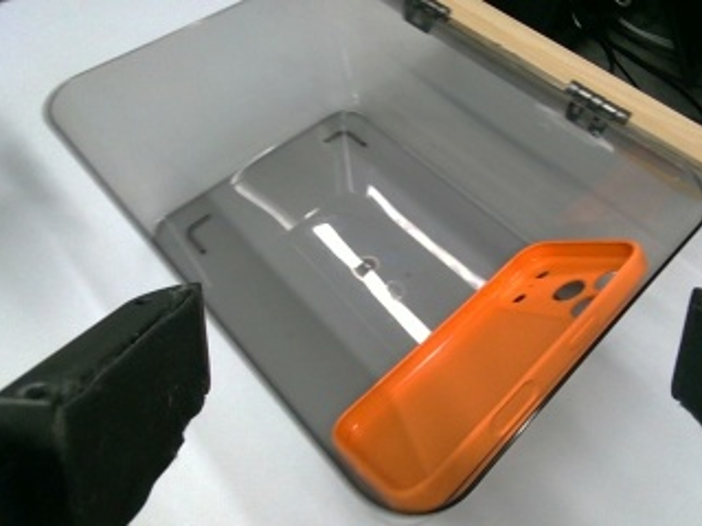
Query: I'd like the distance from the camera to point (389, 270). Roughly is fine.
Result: 27 cm
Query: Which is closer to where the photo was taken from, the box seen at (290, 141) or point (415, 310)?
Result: point (415, 310)
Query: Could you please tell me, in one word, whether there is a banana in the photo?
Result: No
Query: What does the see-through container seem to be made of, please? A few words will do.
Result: Tinted clear plastic
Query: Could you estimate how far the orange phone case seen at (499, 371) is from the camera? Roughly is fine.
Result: 20 cm
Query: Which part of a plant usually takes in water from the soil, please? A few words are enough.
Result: The roots
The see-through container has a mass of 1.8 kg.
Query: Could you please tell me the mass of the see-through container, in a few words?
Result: 1.8 kg
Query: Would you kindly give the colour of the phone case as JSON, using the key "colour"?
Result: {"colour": "orange"}
